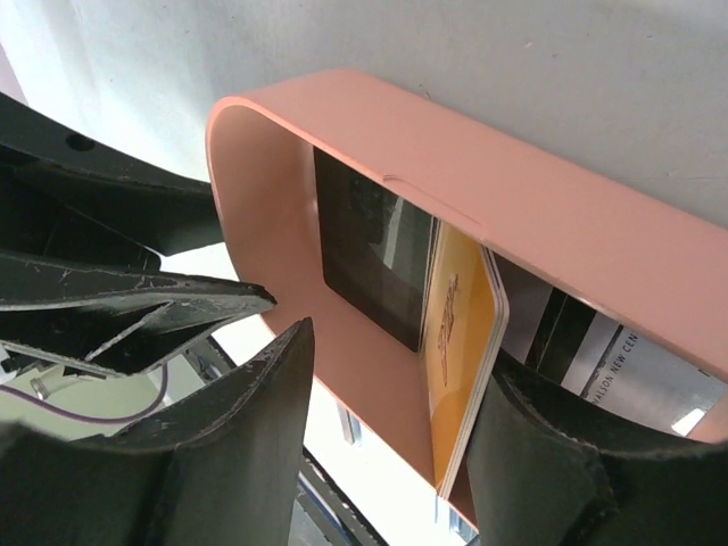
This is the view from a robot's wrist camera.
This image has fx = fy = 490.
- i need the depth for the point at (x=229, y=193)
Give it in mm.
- 170mm.
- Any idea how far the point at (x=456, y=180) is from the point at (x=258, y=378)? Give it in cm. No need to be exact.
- Best guess: 6cm.
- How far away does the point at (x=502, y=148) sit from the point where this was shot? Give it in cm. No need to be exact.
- It's about 11cm away.
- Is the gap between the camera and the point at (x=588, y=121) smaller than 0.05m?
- No.
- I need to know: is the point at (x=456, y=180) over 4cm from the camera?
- Yes.
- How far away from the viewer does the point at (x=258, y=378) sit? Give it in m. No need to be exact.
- Roughly 0.10m.
